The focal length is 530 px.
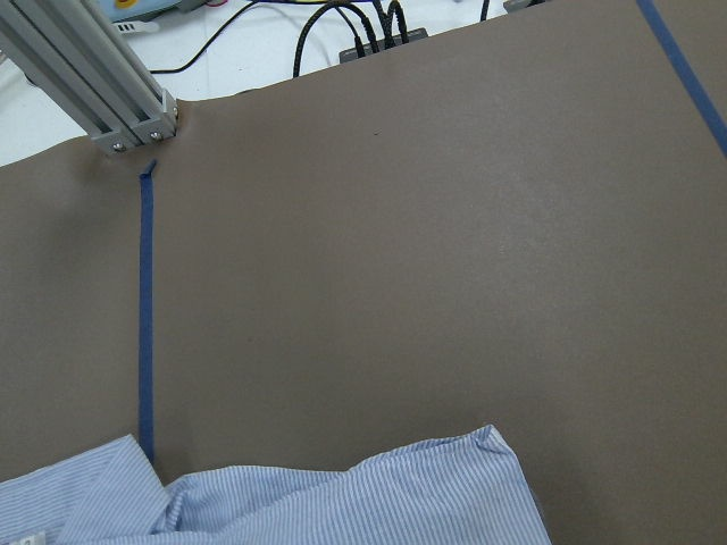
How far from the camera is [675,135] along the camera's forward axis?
340 mm

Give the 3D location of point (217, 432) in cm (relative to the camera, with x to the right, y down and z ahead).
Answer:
(-9.1, 9.9, 32.4)

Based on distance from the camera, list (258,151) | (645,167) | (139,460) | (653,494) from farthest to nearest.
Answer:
(258,151) → (645,167) → (139,460) → (653,494)

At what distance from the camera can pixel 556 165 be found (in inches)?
13.76

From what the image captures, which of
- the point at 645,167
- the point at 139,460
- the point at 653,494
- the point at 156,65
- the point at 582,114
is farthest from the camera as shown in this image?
the point at 156,65

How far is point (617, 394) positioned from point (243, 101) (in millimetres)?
345

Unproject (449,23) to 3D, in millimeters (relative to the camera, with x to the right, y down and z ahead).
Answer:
(90, -264, 560)

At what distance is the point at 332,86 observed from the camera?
1.371 ft

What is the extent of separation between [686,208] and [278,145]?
28.1 cm

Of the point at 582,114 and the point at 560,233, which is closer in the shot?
the point at 560,233

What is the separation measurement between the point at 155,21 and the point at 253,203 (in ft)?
1.398

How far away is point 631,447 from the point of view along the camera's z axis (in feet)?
0.900

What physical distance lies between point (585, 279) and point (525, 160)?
9.3 centimetres

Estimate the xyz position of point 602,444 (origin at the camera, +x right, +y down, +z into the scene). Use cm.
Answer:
(12.6, 9.2, 27.8)

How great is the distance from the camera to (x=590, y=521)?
0.265 metres

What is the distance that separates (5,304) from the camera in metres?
0.396

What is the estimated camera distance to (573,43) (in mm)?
387

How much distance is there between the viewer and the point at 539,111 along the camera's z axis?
0.369 m

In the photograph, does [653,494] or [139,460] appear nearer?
[653,494]

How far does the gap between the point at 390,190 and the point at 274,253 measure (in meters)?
0.092

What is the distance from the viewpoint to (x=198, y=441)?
32.4 cm

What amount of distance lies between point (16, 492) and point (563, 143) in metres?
0.423

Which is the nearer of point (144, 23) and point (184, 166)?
point (184, 166)
